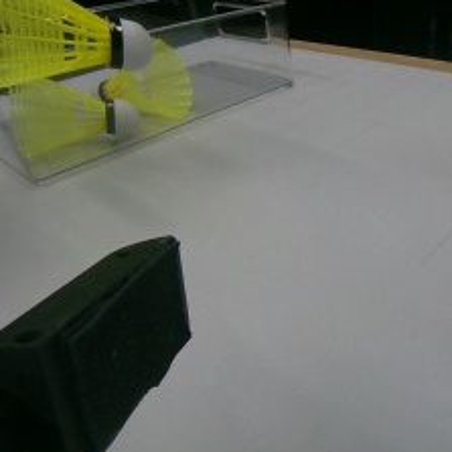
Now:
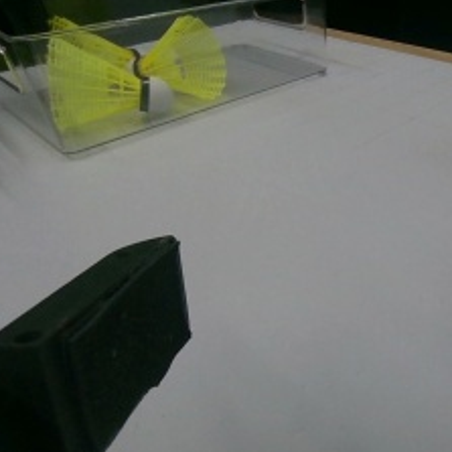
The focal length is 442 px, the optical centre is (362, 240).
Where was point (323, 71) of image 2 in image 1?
[290, 83]
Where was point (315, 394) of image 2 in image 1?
[281, 399]
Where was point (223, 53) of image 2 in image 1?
[189, 72]
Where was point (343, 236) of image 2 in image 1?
[309, 243]
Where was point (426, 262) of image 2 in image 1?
[390, 263]
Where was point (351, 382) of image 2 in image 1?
[317, 385]
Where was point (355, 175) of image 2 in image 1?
[322, 183]
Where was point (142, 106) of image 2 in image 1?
[109, 129]
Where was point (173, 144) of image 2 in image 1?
[142, 165]
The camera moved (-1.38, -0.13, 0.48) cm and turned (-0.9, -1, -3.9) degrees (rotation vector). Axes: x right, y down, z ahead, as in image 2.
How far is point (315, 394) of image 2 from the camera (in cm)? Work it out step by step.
Match in image 1: (281, 399)
Lens distortion: small
Without the rotation = (281, 399) rotated by (0.9, 1, 3.9) degrees = (279, 385)
Parallax in x = 279 - 315 = -36 px
Pixels from centre = 279 - 362 = -83 px
Depth = (focal length * move right - pixels from centre * move ahead) / parallax = (442 * (-1.38) - (-83) * 0.48) / (-36) = (-609.96 - (-39.84)) / (-36) = -570.12 / (-36) = 15.8 cm
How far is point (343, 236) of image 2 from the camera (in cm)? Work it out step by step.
Match in image 1: (309, 243)
Lens distortion: small
Without the rotation = (309, 243) rotated by (0.9, 1, 3.9) degrees = (317, 233)
Parallax in x = 317 - 343 = -26 px
Pixels from centre = 317 - 362 = -45 px
Depth = (focal length * move right - pixels from centre * move ahead) / parallax = (442 * (-1.38) - (-45) * 0.48) / (-26) = (-609.96 - (-21.6)) / (-26) = -588.36 / (-26) = 22.6 cm
